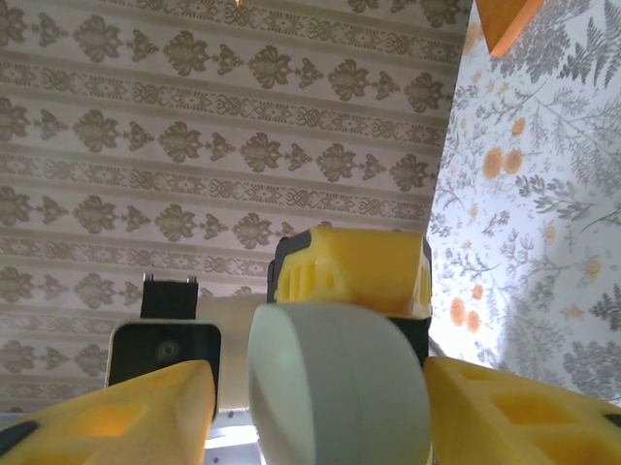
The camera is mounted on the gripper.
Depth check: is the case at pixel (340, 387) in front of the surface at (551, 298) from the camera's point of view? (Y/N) Y.
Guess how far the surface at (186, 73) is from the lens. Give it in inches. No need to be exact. 24 in.
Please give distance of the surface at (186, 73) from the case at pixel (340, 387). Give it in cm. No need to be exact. 66 cm.
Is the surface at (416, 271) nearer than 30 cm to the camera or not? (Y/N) Y.
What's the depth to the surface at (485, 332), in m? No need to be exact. 0.45 m.
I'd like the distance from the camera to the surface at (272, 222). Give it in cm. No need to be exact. 69 cm.
